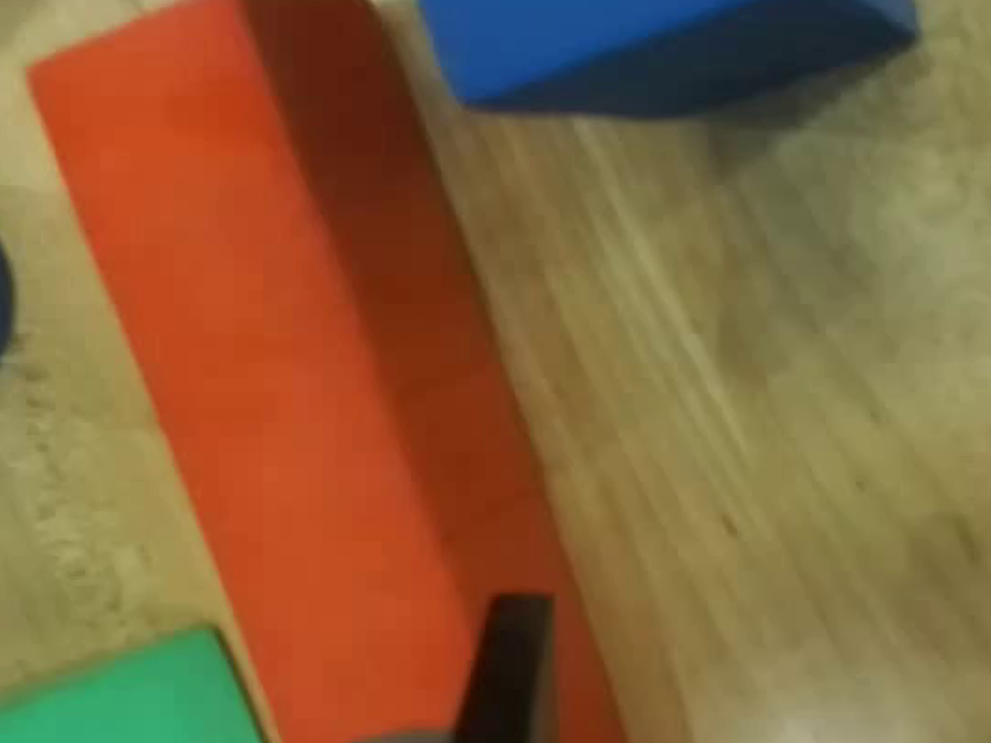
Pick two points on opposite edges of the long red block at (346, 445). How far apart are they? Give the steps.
Physical size ~ 5.1 cm
Endpoints: (190, 502), (511, 386)
Apparent size = sqrt((511 - 190)**2 + (502 - 386)**2) = 341 px
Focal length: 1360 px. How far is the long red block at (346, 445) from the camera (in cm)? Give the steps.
Depth = focal length * physical size / apparent size = 1360 * 5.1 / 341 = 20.3 cm
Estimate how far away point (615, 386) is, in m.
0.215
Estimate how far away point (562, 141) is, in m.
0.208
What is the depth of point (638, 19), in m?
0.126
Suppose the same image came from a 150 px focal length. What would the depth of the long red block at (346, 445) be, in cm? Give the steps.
Depth = focal length * physical size / apparent size = 150 * 5.1 / 341 = 2.2 cm
